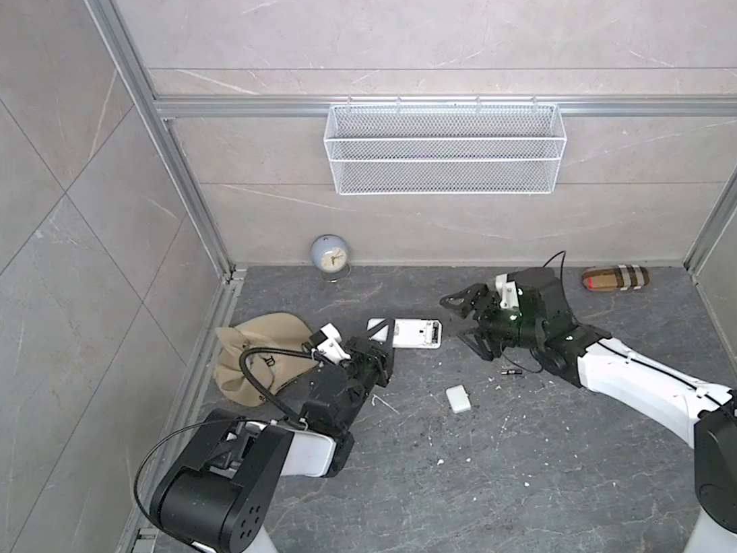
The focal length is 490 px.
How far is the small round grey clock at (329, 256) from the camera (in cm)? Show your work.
Physical size ≈ 12.3 cm
Edge pixels: (329, 232), (329, 281)
Size in pixels = 281 − 232 = 49 px
Depth = focal length × physical size / size in pixels = 490 × 12.3 / 49 = 123.0 cm
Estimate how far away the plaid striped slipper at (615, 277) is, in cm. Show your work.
Physical size ≈ 16.0 cm
Edge pixels: (581, 277), (649, 277)
Size in pixels = 649 − 581 = 68 px
Depth = focal length × physical size / size in pixels = 490 × 16.0 / 68 = 115.3 cm
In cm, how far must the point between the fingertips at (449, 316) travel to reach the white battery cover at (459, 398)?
21.3
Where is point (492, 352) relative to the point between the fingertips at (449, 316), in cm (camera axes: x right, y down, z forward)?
6.9, 5.9, -5.1
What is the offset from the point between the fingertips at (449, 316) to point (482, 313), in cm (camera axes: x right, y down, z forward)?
4.8, -0.6, -10.0
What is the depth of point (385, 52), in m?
0.87
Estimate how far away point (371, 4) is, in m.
0.81
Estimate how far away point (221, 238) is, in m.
1.20
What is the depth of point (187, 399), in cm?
103.9
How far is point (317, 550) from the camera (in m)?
0.81
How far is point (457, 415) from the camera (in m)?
0.97
